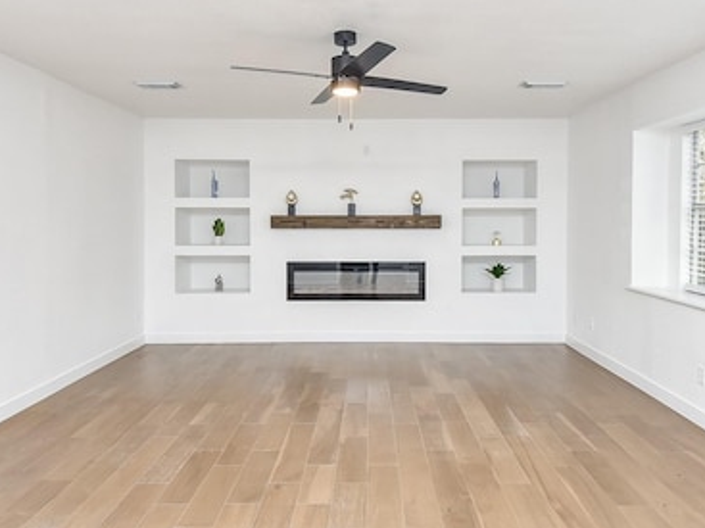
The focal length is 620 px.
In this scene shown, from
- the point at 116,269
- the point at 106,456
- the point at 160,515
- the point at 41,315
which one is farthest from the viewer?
the point at 116,269

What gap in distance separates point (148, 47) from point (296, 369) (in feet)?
9.53

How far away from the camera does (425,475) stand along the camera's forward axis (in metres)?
3.22

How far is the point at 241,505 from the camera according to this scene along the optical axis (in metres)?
2.93

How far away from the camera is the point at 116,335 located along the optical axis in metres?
5.99

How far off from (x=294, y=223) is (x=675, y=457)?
4.14 meters

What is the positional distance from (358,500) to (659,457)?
173 cm

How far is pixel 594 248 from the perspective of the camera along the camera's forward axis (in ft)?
18.7

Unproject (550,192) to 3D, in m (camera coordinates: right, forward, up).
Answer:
(2.09, 6.44, 0.75)

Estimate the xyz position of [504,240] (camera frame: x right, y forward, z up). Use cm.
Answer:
(171, 691, 26)

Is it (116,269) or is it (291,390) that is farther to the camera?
(116,269)

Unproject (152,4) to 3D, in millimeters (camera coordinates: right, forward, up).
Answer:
(-988, 3070, 1290)

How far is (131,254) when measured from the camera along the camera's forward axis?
6.27m

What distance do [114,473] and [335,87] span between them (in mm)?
2336

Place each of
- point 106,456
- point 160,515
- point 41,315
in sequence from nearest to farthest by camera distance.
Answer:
point 160,515 < point 106,456 < point 41,315

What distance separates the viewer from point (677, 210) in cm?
468

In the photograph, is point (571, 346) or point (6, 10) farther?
point (571, 346)

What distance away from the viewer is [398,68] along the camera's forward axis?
4191 mm

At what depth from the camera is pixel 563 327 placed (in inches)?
257

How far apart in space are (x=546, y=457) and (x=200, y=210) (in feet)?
15.7

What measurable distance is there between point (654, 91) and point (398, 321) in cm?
336

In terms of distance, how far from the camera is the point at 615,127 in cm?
515

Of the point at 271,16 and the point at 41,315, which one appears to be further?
the point at 41,315
